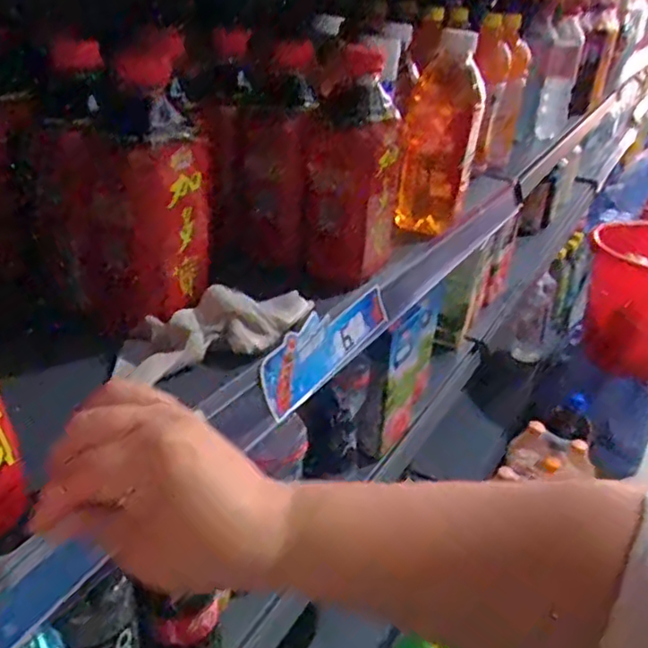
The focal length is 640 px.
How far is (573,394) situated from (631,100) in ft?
4.018

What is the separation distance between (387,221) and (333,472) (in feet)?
1.212

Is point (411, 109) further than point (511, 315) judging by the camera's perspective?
No

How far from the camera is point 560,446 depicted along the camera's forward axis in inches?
50.15

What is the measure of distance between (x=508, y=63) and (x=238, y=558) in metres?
0.792

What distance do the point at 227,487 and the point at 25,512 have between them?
10.3 centimetres

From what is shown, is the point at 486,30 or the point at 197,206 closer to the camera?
the point at 197,206

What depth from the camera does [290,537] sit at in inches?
12.80

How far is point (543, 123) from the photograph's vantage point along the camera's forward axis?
117.8 cm

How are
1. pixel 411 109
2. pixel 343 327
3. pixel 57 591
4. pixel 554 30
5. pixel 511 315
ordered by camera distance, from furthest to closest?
pixel 511 315 → pixel 554 30 → pixel 411 109 → pixel 343 327 → pixel 57 591

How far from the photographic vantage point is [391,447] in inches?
34.68

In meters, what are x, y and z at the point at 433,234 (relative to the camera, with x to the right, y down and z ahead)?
(0.132, -0.107, 0.771)

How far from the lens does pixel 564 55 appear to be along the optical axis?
1041 mm

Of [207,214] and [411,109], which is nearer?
[207,214]

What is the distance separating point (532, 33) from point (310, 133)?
749 mm

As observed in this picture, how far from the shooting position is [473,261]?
1056 mm

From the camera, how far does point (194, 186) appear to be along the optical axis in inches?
19.15

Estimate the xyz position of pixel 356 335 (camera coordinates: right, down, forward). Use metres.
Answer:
(0.030, 0.010, 0.598)

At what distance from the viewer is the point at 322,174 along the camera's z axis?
0.589 m

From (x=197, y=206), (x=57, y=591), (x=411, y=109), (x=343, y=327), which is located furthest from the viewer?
(x=411, y=109)

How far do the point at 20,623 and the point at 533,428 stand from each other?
1145mm

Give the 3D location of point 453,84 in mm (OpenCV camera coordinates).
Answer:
(144, -266, 715)

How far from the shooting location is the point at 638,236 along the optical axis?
1586 millimetres
